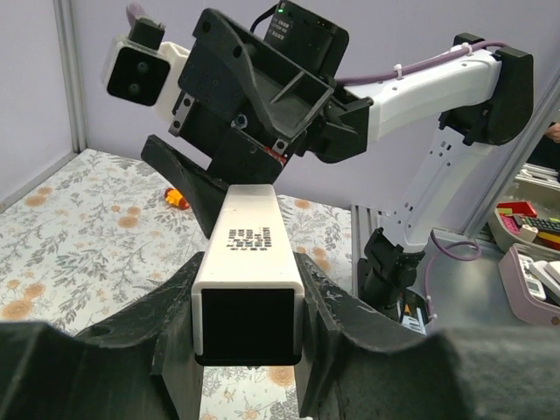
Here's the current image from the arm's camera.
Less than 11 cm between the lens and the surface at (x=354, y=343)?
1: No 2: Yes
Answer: 2
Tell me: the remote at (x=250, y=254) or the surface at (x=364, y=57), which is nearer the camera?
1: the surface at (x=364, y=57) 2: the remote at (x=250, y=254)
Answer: 2
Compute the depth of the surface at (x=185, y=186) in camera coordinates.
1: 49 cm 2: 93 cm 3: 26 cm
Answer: 3
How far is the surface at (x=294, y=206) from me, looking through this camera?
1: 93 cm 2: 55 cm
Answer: 1
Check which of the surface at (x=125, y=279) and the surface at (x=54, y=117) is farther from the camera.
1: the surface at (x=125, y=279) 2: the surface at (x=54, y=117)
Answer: 2
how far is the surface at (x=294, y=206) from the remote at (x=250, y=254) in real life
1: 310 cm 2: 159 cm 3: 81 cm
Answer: 3
